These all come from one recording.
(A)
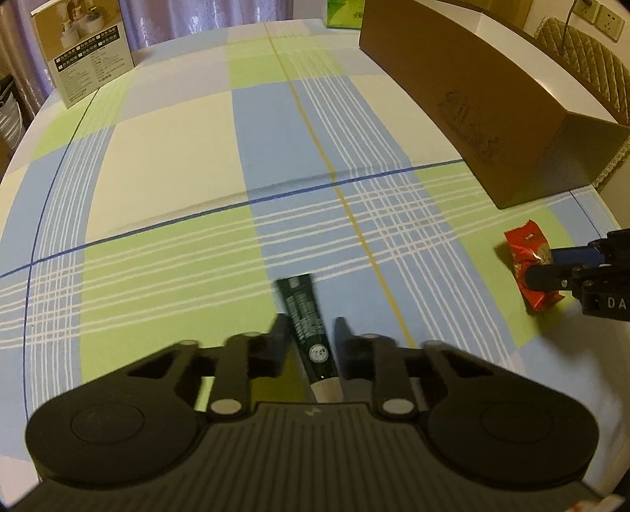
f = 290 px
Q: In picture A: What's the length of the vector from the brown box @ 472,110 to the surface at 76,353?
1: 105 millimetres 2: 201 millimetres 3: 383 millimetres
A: 3
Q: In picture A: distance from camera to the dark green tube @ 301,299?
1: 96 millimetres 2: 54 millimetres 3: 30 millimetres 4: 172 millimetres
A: 4
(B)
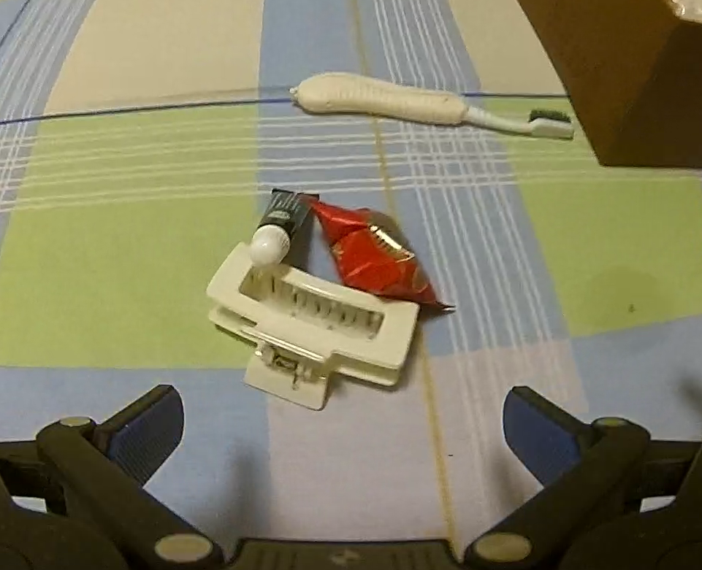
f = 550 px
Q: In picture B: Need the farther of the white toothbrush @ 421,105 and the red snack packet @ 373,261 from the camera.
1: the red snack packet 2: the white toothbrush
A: 2
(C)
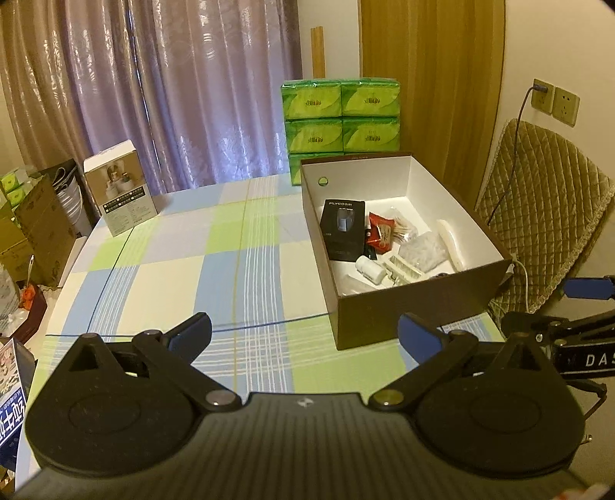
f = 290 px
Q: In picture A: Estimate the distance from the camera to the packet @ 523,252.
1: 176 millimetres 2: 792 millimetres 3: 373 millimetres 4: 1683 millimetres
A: 1
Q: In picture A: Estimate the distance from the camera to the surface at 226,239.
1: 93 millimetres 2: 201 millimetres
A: 2
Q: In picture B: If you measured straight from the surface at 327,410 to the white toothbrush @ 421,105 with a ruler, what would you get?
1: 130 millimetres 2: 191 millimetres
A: 2
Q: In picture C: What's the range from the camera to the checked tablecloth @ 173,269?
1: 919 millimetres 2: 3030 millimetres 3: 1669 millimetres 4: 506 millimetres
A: 4
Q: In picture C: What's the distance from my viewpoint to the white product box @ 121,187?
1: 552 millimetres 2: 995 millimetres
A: 1
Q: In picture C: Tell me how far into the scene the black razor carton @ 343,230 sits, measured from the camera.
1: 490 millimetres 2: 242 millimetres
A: 1
